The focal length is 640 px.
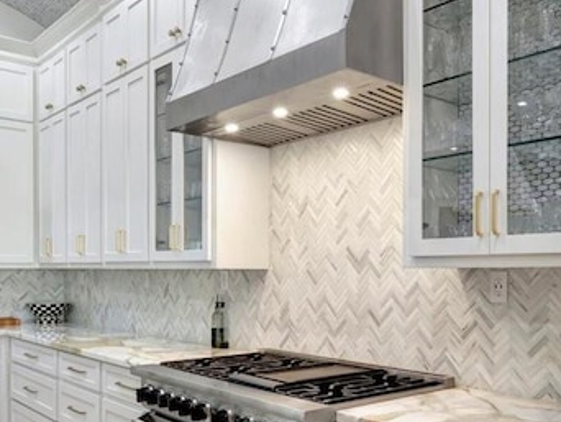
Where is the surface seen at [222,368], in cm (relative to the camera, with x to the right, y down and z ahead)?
(-25, 68, 270)

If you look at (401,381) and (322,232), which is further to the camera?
(322,232)

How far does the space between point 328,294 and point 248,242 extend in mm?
548

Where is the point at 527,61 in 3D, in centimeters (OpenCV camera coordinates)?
(72, -43, 184)

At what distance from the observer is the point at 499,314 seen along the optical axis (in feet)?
7.26

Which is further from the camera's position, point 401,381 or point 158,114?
point 158,114

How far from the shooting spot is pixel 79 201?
4.57 meters

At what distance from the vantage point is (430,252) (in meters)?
2.06

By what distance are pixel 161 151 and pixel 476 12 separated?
2.11 meters

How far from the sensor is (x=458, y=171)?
2.02m

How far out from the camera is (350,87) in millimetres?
2288

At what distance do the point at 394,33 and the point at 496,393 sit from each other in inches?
51.5

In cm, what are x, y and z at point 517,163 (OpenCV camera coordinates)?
(70, -14, 183)

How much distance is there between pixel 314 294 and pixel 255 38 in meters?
1.19

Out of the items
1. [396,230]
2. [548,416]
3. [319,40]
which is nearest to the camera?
[548,416]

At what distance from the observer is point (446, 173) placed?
2.06m

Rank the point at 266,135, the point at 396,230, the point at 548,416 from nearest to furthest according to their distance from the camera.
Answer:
1. the point at 548,416
2. the point at 396,230
3. the point at 266,135

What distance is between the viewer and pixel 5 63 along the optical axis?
213 inches

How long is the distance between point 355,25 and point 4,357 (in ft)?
13.2

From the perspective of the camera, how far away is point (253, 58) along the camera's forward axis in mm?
2547

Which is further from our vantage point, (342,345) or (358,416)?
(342,345)

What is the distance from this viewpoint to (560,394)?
2.00m

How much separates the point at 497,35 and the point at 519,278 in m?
0.82
